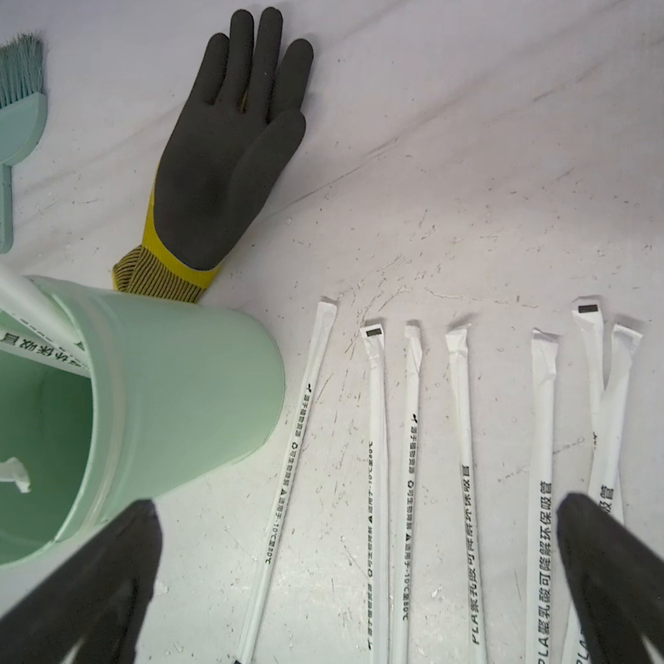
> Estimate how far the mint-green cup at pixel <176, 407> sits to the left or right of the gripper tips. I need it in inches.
It's 3.2 inches left.
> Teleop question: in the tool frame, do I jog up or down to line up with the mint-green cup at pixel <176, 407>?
Move the gripper down.
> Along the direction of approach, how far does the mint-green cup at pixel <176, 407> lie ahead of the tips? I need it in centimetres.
Around 8.2 centimetres to go.
